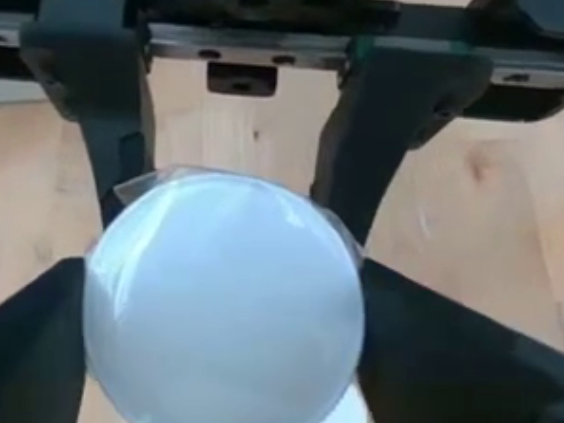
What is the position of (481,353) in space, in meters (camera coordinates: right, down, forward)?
(0.022, 0.016, 0.076)

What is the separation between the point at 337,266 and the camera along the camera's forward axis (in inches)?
3.94

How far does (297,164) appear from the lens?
38.6 cm

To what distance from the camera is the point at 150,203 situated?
9.9 cm

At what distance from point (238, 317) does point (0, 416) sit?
0.143 ft

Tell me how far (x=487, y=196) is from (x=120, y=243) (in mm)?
317

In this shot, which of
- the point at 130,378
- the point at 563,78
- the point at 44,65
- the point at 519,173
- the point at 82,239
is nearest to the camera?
the point at 130,378

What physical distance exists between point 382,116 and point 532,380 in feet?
0.288

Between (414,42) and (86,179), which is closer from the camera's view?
(414,42)

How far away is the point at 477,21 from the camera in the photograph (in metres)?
0.162

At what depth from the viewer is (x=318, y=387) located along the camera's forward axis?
3.91 inches

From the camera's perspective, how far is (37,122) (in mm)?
392

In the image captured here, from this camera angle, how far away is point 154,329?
0.097 metres

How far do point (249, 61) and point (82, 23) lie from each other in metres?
0.052

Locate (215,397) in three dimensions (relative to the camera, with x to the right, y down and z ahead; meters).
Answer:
(-0.011, 0.029, 0.098)

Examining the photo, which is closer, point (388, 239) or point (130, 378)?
point (130, 378)

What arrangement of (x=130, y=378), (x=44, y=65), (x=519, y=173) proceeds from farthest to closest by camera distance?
(x=519, y=173) > (x=44, y=65) > (x=130, y=378)

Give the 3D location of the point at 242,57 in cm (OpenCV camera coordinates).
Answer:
(-1.1, -4.3, 16.9)

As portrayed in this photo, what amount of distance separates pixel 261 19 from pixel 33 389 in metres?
0.116

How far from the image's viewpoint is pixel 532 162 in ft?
1.280

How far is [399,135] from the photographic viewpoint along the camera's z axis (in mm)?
151

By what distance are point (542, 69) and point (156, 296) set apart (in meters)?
0.117

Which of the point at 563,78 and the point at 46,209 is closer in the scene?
the point at 563,78
